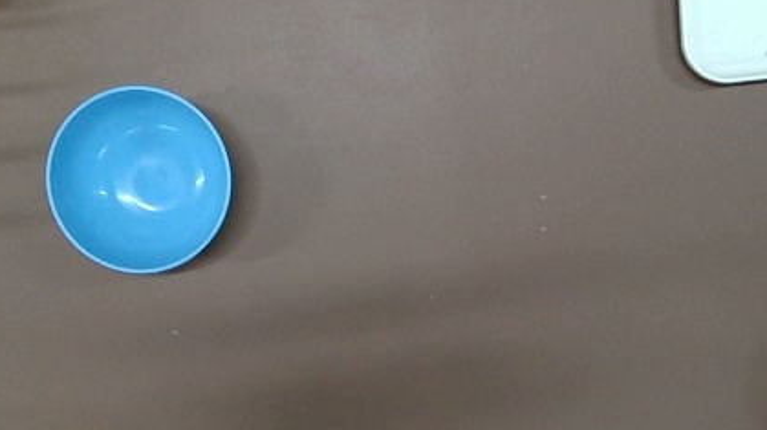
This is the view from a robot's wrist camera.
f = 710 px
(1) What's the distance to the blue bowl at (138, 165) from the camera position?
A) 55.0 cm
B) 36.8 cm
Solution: A
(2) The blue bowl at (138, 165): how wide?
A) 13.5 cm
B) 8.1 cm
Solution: A
